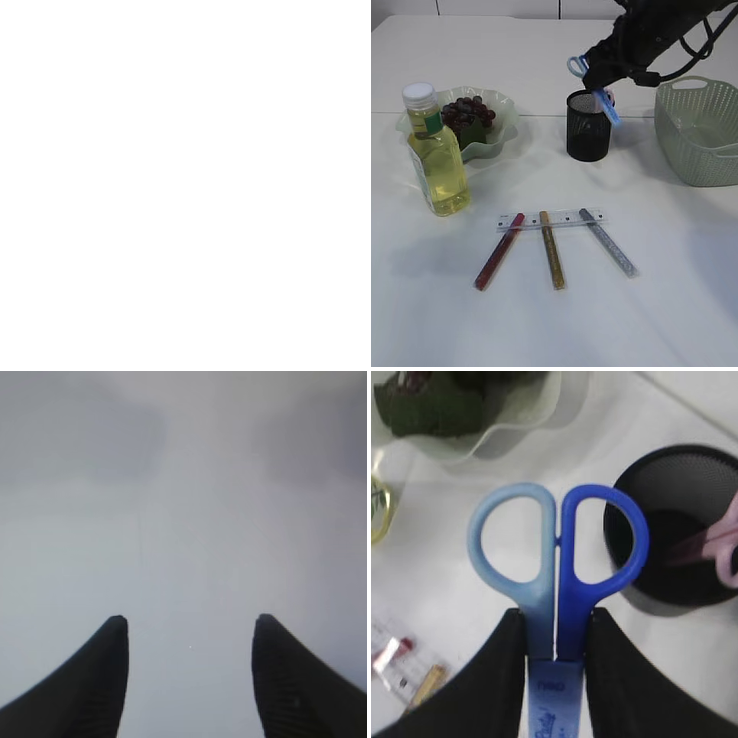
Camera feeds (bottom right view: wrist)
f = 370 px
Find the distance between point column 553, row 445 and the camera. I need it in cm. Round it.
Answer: 33 centimeters
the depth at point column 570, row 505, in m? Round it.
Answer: 0.11 meters
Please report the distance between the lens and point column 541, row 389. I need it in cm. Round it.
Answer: 33 centimeters
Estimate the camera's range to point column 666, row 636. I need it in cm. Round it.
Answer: 28 centimeters
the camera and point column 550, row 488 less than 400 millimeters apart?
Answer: yes
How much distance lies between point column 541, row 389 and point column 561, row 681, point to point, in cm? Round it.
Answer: 28 centimeters
